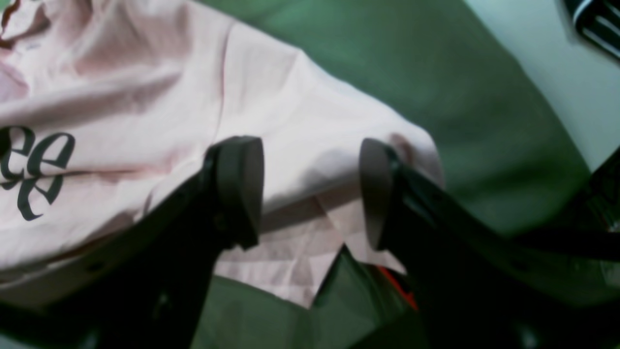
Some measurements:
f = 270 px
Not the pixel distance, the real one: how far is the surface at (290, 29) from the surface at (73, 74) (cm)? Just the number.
18.9
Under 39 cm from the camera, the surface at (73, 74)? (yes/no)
Yes
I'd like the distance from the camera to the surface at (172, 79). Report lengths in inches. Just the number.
8.4
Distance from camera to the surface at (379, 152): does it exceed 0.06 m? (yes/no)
Yes
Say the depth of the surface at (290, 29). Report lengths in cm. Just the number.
21.2
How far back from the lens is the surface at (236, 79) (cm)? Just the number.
20.2
